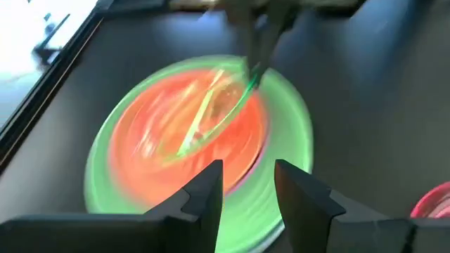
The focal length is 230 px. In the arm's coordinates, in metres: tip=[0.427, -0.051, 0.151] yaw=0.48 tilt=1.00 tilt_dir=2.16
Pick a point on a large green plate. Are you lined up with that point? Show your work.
Large green plate: pixel (250, 218)
Spot straight below the gripper: (261, 231)
Error right in the image ≈ -0.010 m
Error up in the image ≈ 0.015 m
Image right, in the arm's axes = (cos(yaw), sin(yaw)) = (cos(0.48), sin(0.48)) = (0.887, 0.462)
Image up, in the arm's axes = (-sin(yaw), cos(yaw)) = (-0.462, 0.887)
Move = error right × image right + error up × image up = -0.010 × (0.887, 0.462) + 0.015 × (-0.462, 0.887) = (-0.016, 0.009) m
Goal = tip + move = (0.427, -0.051) + (-0.016, 0.009) = (0.411, -0.042) m
Length of the move = √((-0.016)² + 0.009²) = 0.018 m
Lined up (within 0.02 m)? 0.018 < 0.02, so yes
